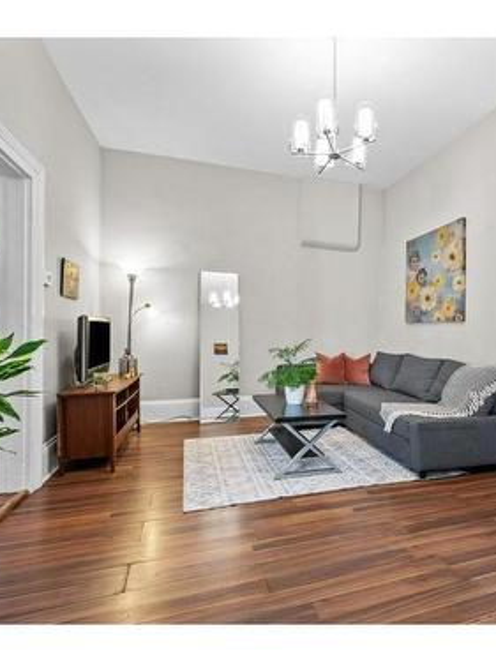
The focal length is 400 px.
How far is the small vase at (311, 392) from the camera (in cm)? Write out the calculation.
Opposite edges: (311, 380), (311, 407)
True size ≈ 23.4 cm
Size in pixels = 407 - 380 = 27 px
Distance from the camera = focal length × true size / size in pixels = 400 × 23.4 / 27 = 346.7 cm
